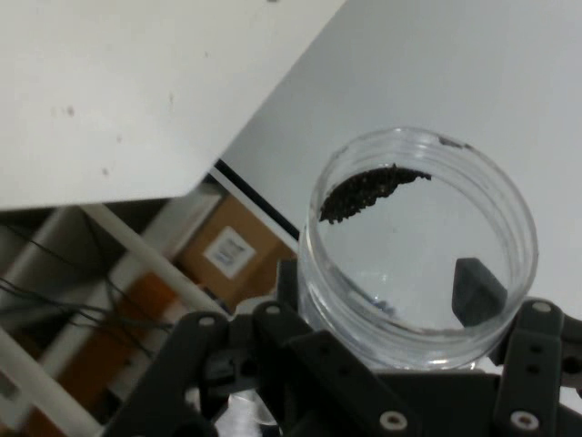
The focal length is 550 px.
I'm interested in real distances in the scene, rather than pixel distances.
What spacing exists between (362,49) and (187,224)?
0.557m

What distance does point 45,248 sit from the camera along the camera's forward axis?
1305 millimetres

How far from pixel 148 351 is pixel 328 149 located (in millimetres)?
629

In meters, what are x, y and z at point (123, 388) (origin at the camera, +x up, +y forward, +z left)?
(-0.401, 1.303, 0.396)

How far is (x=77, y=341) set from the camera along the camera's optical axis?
50.23 inches

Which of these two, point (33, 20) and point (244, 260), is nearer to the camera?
point (33, 20)

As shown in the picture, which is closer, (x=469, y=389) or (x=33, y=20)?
(x=469, y=389)

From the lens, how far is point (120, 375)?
130.4 centimetres

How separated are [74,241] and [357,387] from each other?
54.57 inches

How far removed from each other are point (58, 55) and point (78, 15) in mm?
33

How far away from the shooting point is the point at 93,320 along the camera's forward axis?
4.144 feet

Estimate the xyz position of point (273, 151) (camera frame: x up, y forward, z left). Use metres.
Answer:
(0.136, 1.130, 0.038)

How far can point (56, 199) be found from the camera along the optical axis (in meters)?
0.536

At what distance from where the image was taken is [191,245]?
1.382 meters

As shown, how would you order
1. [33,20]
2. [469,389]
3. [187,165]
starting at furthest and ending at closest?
[187,165] → [33,20] → [469,389]

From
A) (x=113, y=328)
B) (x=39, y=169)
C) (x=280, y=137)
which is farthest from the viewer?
(x=113, y=328)

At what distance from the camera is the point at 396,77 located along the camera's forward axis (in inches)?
40.48

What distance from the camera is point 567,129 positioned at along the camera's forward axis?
95.7 cm

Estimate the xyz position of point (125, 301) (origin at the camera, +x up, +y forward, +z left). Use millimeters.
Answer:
(-194, 1270, 381)

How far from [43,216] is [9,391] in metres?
0.466

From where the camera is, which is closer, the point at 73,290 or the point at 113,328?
the point at 113,328

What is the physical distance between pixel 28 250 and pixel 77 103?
3.216 feet

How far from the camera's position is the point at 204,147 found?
0.756 m
